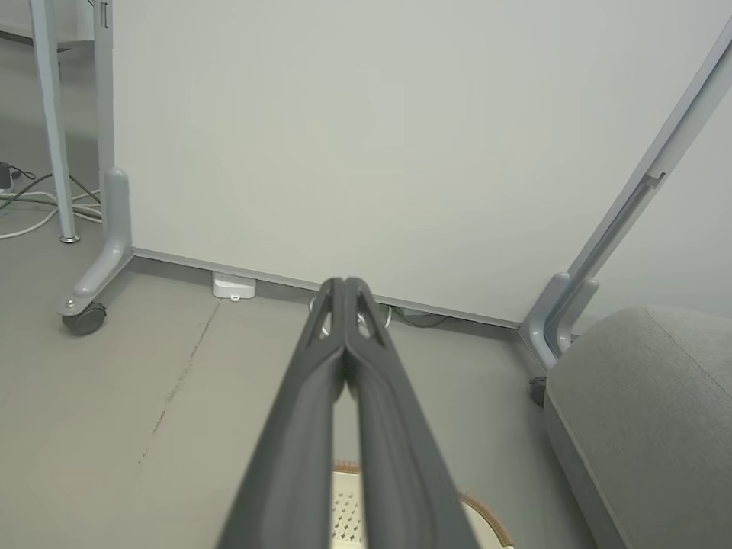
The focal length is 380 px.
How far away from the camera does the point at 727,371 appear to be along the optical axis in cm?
46.8

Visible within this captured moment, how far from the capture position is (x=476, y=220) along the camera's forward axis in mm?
775

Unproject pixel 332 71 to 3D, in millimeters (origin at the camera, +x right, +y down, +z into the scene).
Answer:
(-55, -337, 603)

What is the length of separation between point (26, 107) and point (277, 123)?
1545 mm

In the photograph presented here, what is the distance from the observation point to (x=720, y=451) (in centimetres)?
41.5

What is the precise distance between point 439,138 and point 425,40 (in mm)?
162

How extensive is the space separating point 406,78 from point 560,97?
0.903ft

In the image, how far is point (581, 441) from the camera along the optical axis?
596 millimetres

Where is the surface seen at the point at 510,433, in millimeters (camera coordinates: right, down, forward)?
(286, 315, 751)

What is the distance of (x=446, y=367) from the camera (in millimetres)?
851

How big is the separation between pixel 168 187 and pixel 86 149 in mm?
886

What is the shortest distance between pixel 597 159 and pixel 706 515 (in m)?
0.583

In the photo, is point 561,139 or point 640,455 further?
point 561,139

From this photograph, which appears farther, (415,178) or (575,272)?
(575,272)

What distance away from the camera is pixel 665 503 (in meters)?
0.448

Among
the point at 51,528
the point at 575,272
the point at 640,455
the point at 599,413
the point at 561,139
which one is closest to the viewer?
the point at 51,528

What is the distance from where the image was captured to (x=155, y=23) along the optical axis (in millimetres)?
547

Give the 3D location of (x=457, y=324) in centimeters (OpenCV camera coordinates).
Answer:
(24.4, 13.2, 100.1)

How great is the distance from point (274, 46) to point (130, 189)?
38.5 centimetres

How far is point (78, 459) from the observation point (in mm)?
489

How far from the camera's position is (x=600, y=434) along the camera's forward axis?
0.564m

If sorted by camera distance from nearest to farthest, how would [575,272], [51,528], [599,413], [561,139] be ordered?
[51,528] < [599,413] < [561,139] < [575,272]
